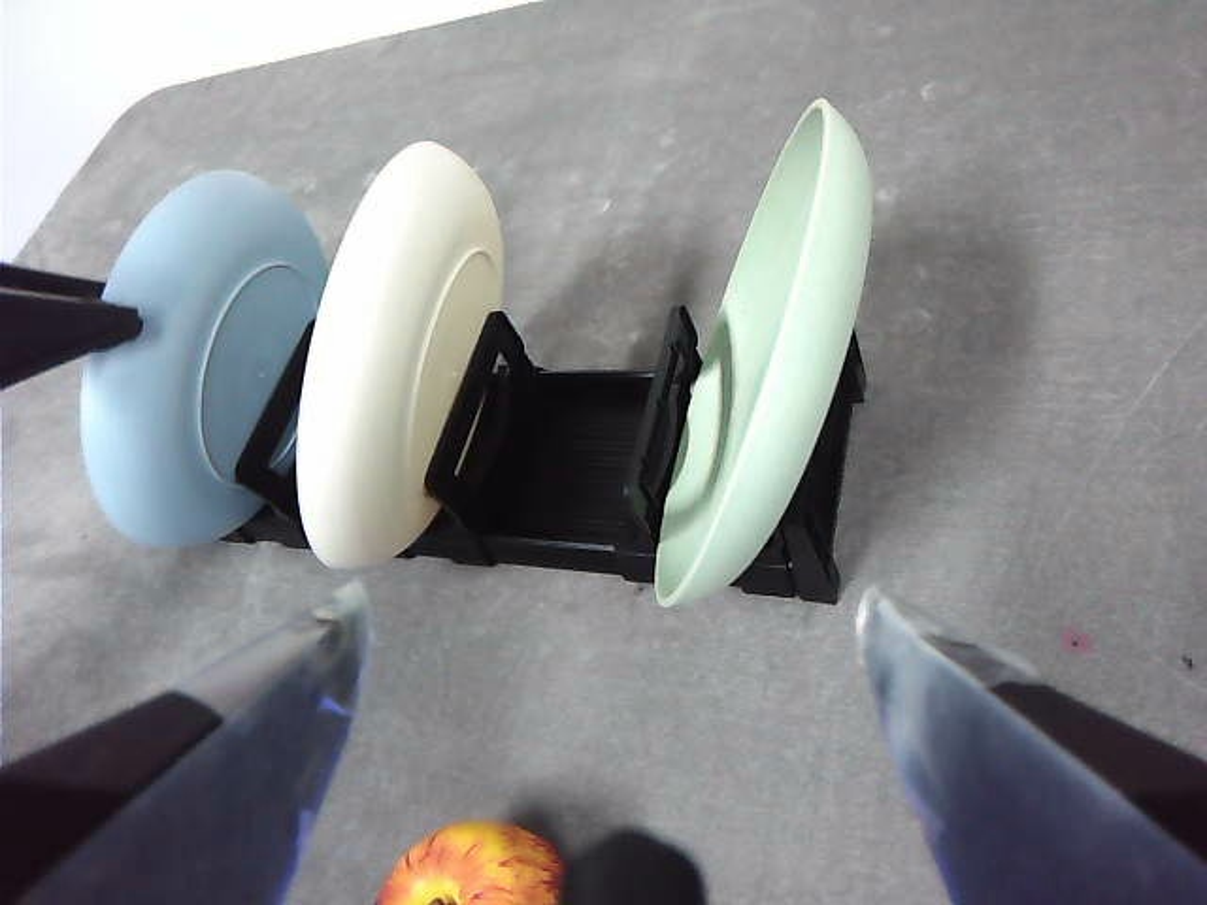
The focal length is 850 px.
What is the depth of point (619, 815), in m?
0.357
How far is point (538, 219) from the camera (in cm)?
58.6
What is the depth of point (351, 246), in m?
0.308
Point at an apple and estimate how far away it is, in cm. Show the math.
Position in the image: (472, 864)
Endpoints: (396, 862), (562, 862)
Size in the image = 562 - 396 = 166 px
Actual size ≈ 6.2 cm
Depth = focal length · actual size / size in the image = 850 · 6.2 / 166 = 31.7 cm
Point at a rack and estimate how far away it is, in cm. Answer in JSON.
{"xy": [566, 462], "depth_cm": 46.2}
